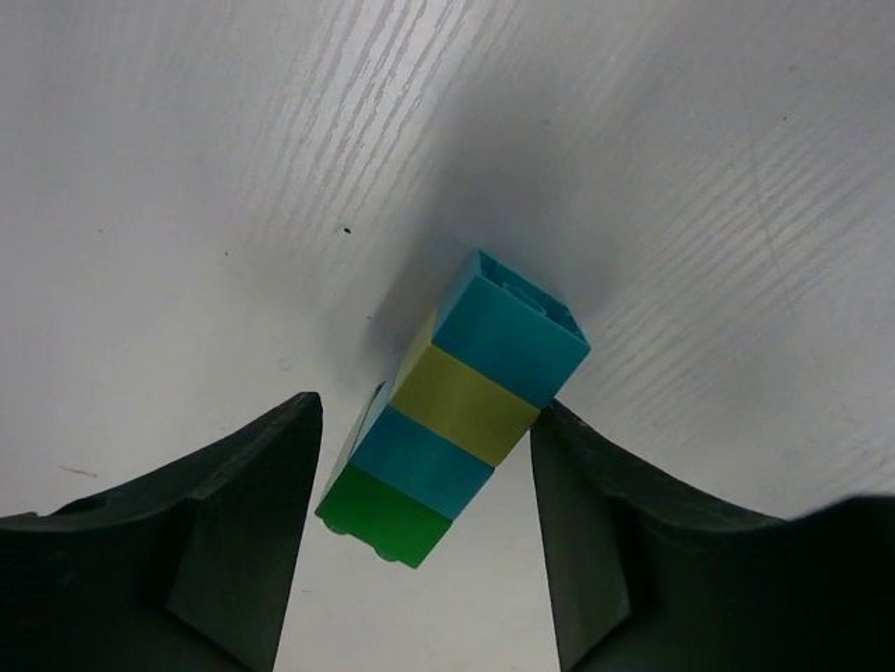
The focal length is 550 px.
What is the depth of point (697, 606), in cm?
5.6
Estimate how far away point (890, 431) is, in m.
0.151
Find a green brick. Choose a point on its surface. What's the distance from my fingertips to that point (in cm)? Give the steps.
Where the fingertips would meet: at (421, 407), depth ≈ 14.9 cm
Green brick: at (361, 507), depth ≈ 14.0 cm
Ahead = object depth − fingertip depth = 14.0 − 14.9 = -0.9 cm
Right of the fingertips ≈ -1.5 cm
Down from the fingertips ≈ 2.5 cm
Distance = √(ahead² + right² + down²) = √((-0.9)² + (-1.5)² + 2.5²) = 3.1 cm
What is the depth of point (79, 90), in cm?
14.3
